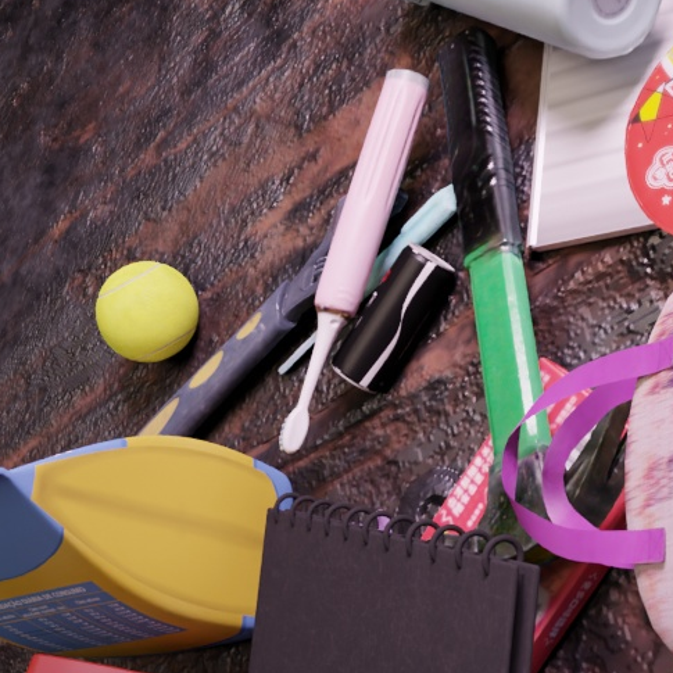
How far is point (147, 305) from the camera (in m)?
0.79
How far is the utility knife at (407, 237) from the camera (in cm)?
73.3
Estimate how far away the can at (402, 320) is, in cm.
69.4
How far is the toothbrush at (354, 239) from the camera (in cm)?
69.5
